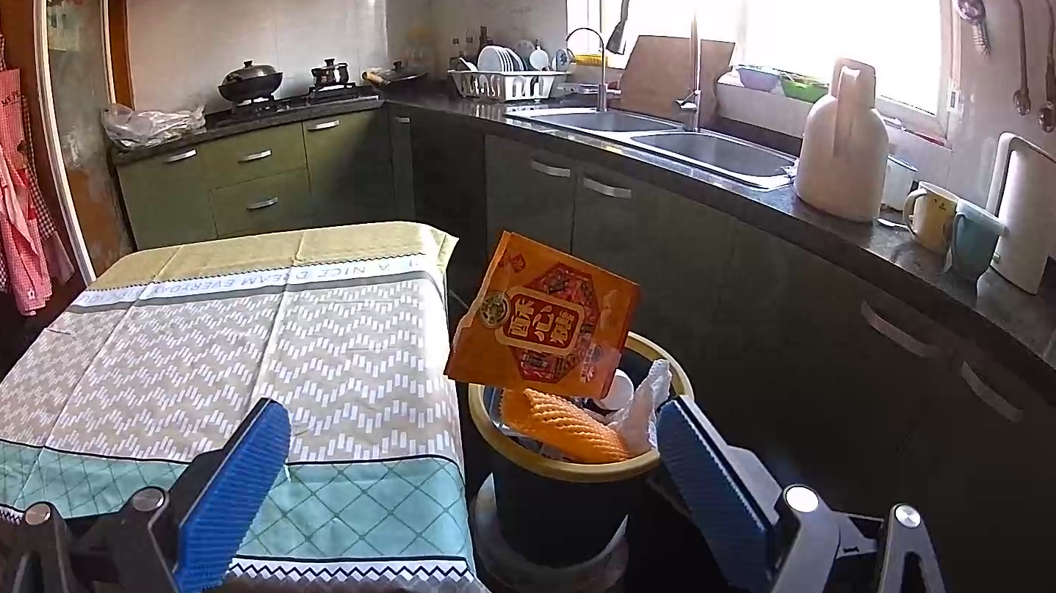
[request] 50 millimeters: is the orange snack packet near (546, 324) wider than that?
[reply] yes
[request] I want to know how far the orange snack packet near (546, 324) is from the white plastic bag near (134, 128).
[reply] 1983 millimeters
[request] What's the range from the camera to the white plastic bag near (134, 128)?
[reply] 1461 millimeters
